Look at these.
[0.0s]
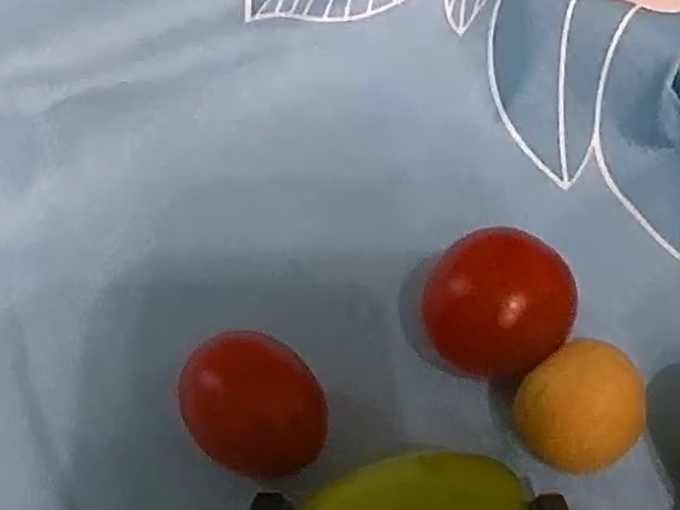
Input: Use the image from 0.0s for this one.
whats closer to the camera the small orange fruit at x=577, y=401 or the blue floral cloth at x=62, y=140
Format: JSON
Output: {"answer": "small orange fruit"}
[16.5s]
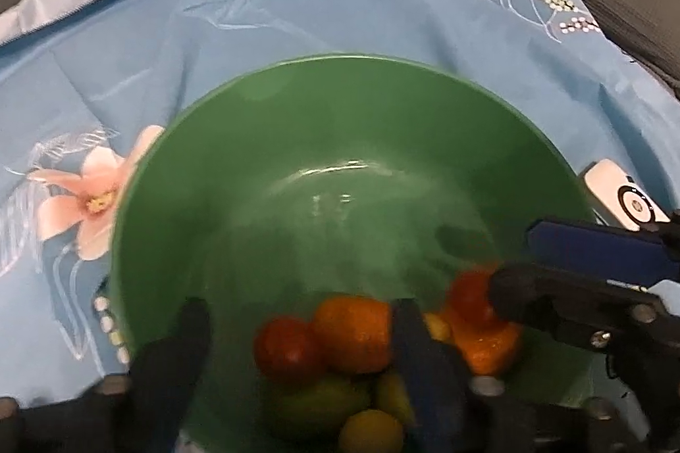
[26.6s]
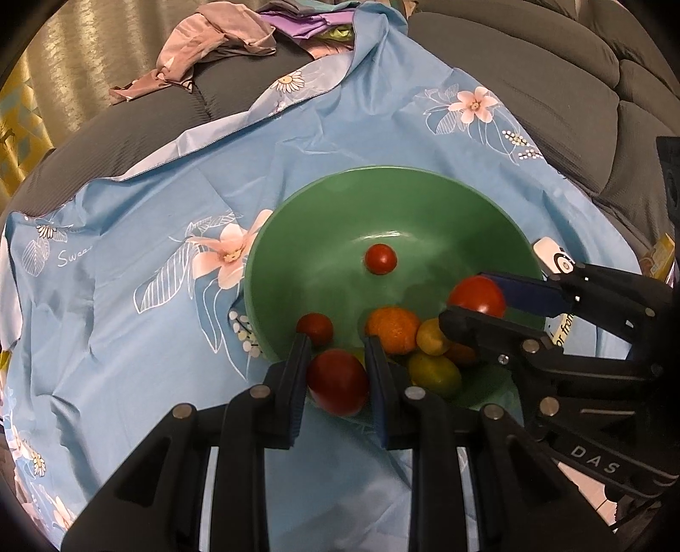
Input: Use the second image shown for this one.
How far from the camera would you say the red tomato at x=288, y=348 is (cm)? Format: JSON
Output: {"answer_cm": 15.3}
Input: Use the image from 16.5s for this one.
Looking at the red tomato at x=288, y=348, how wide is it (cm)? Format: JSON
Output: {"answer_cm": 2.7}
